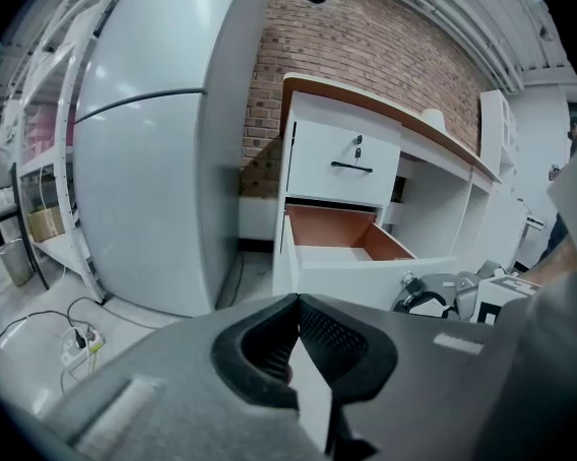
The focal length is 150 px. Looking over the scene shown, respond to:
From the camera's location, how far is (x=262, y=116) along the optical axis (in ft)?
2.43

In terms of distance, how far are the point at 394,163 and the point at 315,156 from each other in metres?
0.24

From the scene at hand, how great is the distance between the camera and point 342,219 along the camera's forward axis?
44.5 cm

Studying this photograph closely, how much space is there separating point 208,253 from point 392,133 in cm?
66.0

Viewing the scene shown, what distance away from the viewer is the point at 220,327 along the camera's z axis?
6.6 cm

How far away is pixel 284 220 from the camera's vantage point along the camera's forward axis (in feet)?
1.35

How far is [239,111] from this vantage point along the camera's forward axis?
1.841 ft

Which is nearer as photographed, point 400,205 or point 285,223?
point 285,223

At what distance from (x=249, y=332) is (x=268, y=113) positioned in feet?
3.25

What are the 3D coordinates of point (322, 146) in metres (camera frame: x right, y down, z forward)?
(0.079, -0.198, 0.324)

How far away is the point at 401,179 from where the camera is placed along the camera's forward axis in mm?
837

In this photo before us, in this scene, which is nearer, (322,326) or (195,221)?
(322,326)

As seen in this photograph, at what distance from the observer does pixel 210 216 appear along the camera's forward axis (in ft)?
1.49

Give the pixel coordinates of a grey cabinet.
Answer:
(144,134)

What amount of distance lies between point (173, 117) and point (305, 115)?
30.2 cm

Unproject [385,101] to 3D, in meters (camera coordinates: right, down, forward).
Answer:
(0.227, -0.306, 0.250)

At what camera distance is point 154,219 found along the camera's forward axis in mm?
321
